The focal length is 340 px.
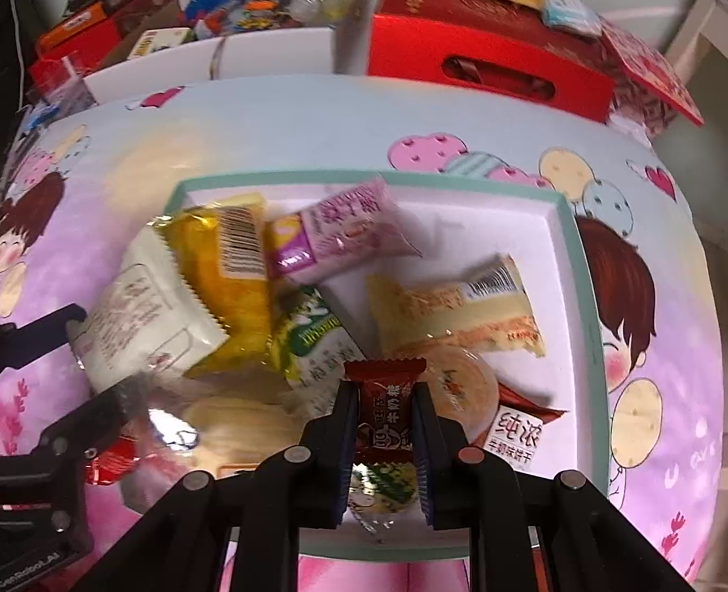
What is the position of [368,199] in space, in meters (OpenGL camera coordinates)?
(0.003, 0.058, -0.198)

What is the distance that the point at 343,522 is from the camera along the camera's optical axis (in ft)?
0.525

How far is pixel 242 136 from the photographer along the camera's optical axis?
26.8cm

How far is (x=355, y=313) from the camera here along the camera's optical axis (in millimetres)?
207

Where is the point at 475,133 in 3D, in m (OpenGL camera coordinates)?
(0.100, 0.149, -0.270)

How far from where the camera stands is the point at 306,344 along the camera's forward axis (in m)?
0.173

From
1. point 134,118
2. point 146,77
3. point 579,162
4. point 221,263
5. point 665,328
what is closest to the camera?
point 221,263

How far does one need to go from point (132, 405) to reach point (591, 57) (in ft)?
1.982

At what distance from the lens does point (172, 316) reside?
12.3 cm

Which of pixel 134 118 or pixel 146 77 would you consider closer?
pixel 134 118

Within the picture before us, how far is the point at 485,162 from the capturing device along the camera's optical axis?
0.256 meters

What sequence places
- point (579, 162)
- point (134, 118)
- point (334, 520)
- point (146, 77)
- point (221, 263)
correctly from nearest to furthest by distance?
point (334, 520) < point (221, 263) < point (579, 162) < point (134, 118) < point (146, 77)

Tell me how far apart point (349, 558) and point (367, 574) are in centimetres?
3.7

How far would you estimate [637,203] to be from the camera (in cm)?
23.5

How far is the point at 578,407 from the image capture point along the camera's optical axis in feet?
0.584

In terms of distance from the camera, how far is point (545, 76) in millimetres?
313

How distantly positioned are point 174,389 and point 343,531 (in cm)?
12.2

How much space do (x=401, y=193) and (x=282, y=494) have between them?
0.208m

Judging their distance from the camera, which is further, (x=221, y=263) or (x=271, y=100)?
(x=271, y=100)

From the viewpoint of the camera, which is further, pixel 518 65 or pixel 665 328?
pixel 518 65

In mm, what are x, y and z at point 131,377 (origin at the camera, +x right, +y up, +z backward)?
(-102, -35, -118)

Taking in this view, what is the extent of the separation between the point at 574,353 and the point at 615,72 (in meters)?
0.451

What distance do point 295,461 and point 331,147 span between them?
9.82 inches
